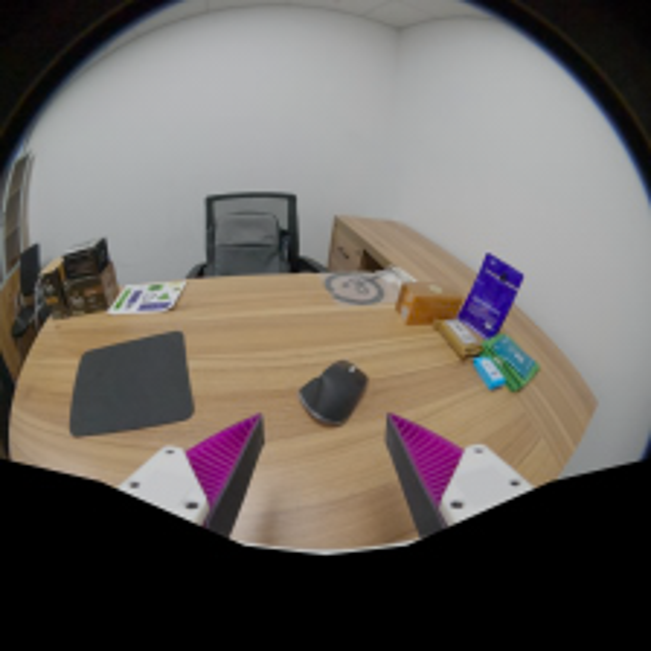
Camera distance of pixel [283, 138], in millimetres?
Approximately 1277 millimetres
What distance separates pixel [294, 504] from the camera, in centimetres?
Approximately 23.7 centimetres
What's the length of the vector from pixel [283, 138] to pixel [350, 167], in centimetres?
Approximately 50.7 centimetres
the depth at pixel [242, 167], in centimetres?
Approximately 133.0 centimetres
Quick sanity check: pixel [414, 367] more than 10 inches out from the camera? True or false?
True
